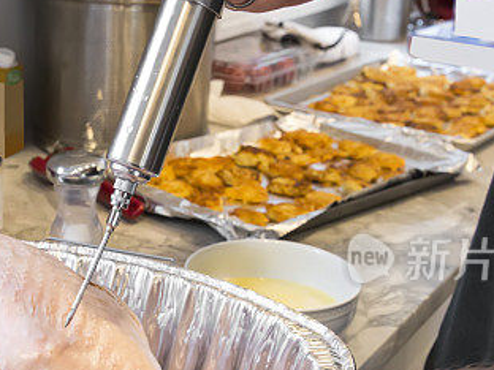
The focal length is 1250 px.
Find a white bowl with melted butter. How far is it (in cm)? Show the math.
Location: (285, 275)
Edges: (198, 250), (358, 298)
Apparent size = √((358 - 198)² + (298 - 250)²) = 167 px
True size ≈ 14.5 cm
Depth = focal length × true size / apparent size = 1250 × 14.5 / 167 = 108.5 cm
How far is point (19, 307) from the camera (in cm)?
78.2
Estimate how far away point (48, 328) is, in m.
0.780
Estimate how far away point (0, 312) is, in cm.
77.7
